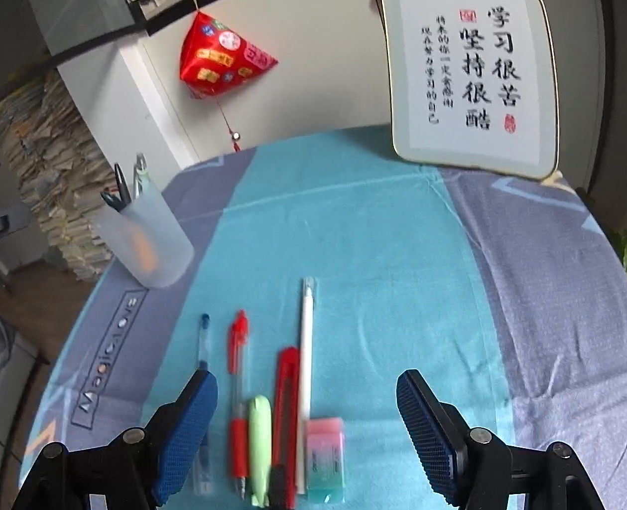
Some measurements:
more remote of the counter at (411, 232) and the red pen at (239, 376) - The counter
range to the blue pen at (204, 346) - 0.220 metres
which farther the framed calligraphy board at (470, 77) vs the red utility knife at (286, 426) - The framed calligraphy board
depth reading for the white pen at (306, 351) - 0.189 metres
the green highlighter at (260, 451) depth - 0.142 metres
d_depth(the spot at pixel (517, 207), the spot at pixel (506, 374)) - 0.096 metres
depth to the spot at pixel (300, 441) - 0.144 metres
